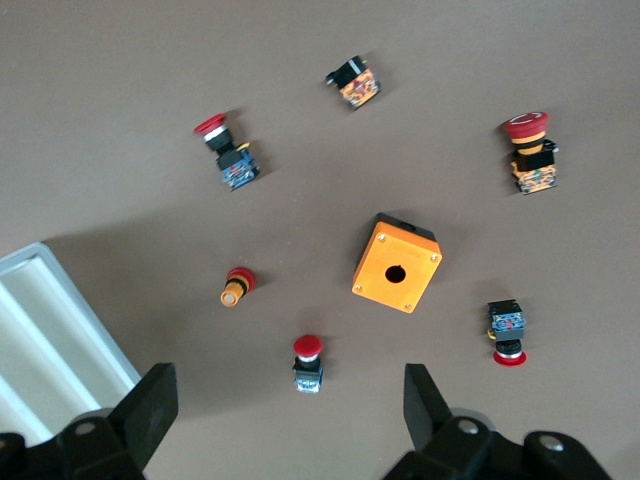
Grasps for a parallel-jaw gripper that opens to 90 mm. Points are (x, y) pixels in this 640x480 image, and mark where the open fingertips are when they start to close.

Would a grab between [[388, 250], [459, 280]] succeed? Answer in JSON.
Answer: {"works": false, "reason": "finger_hits_object"}

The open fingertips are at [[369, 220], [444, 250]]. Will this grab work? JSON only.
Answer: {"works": true}

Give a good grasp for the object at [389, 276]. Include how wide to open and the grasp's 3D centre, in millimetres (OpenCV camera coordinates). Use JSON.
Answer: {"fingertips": [[367, 225], [444, 250]], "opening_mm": 89, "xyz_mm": [91, -7, 425]}

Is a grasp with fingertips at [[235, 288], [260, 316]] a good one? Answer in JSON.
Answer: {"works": false, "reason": "finger_hits_object"}

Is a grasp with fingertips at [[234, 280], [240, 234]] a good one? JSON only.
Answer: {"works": false, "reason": "finger_hits_object"}

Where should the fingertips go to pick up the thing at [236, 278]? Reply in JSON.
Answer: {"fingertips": [[221, 270], [255, 299]]}

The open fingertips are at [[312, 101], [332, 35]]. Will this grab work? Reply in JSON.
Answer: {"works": false, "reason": "slips"}

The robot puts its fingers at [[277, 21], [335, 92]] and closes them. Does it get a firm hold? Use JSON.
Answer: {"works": false, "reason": "finger_hits_object"}

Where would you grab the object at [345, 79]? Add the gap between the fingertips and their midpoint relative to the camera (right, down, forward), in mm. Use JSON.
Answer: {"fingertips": [[336, 101], [377, 60]], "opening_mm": 56, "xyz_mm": [34, -165, 391]}

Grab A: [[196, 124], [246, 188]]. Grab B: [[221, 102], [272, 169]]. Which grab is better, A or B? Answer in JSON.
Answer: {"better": "A", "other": "slips"}

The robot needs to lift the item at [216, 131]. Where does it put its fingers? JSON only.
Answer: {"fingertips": [[208, 161], [261, 136]]}

